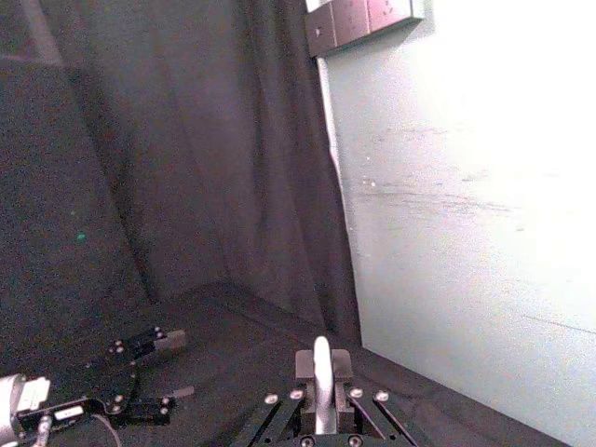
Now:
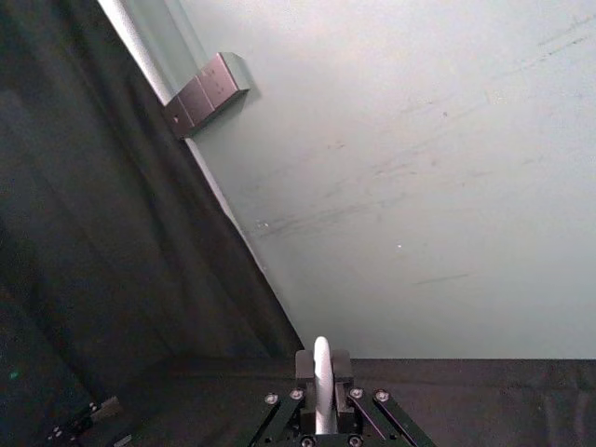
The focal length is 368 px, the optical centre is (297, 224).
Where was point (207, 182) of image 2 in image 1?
[324, 115]
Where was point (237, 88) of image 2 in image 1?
[410, 13]
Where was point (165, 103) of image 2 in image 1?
[310, 9]
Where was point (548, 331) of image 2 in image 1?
out of view
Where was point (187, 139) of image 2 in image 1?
[320, 59]
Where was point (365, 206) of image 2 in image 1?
[509, 208]
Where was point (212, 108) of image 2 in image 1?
[368, 30]
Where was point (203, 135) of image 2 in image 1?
[341, 59]
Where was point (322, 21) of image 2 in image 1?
out of view
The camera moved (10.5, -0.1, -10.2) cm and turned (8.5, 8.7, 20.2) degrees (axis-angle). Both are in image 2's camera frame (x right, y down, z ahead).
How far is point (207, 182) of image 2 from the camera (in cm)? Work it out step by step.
Match in image 1: (324, 115)
Lens distortion: small
With the camera's turn undone = (324, 115) rotated by (-8.5, -8.7, -20.2) degrees = (240, 178)
Disparity in x = 240 − 207 = 33 px
Pixels from centre = 240 − 297 = -57 px
Depth = (focal length × move right − pixels from centre × move ahead) / disparity = (368 × 10.5 − (-57) × (-10.2)) / 33 = (3864 − 581.4) / 33 = 3282.6 / 33 = 99.5 cm
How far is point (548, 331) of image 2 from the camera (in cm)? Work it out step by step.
Match in image 1: out of view, so can't triangulate
Estimated depth ≈ 66.4 cm
